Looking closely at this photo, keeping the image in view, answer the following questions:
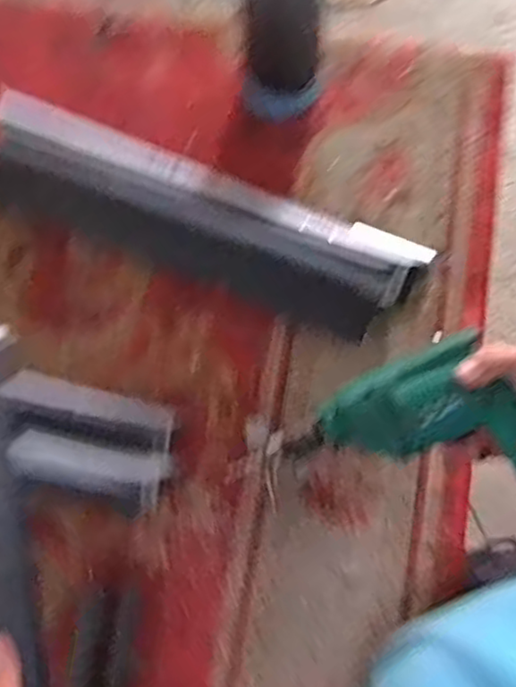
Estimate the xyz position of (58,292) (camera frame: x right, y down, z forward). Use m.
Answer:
(-0.222, -0.057, 0.791)

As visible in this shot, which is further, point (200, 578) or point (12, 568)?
point (200, 578)

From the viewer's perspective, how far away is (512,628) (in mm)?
421

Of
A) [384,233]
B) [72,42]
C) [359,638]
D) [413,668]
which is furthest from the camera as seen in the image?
[72,42]

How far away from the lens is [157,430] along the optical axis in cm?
71.7

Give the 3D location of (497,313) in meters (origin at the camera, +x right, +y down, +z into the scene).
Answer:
(0.536, -0.068, 1.563)

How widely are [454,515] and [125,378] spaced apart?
370 mm

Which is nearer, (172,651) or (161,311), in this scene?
(172,651)

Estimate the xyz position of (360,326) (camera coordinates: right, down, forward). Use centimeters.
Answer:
(10.9, -1.8, 74.8)

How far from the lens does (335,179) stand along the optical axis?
779 mm

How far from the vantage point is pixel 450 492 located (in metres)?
0.70

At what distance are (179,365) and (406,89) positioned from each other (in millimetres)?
421

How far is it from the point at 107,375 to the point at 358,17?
1.49m

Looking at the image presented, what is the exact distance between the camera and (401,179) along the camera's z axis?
0.79 meters

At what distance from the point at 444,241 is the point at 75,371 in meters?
0.43

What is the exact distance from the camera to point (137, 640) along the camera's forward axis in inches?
27.76

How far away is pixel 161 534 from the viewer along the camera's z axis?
72.5 cm

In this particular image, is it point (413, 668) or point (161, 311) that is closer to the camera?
point (413, 668)

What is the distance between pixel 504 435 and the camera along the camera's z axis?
23.91 inches

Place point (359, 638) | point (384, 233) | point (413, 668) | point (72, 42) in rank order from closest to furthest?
point (413, 668) < point (359, 638) < point (384, 233) < point (72, 42)

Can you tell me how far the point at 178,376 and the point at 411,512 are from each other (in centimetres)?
28.2

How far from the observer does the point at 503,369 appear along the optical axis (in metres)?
0.59

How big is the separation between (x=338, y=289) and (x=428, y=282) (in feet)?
0.33
